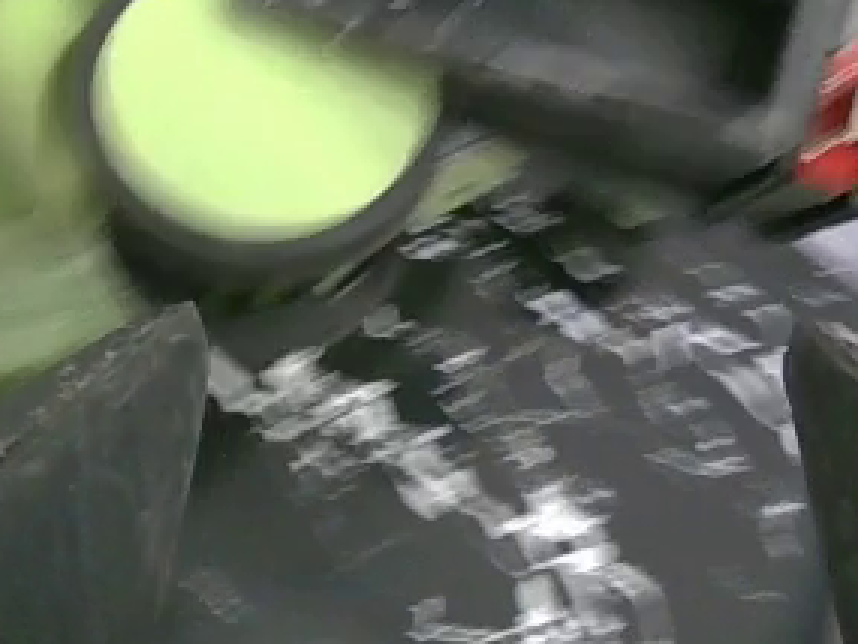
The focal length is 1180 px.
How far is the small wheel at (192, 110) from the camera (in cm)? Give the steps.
Actual span ≈ 5.4 cm
Edge pixels: (82, 41), (393, 237)
Apparent span = √((393 − 82)² + (237 − 41)²) = 368 px
Distance from the camera = focal length × actual span / apparent span = 1180 × 5.4 / 368 = 17.3 cm
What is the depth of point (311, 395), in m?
0.409
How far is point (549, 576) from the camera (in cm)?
41.5
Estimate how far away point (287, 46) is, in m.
0.174
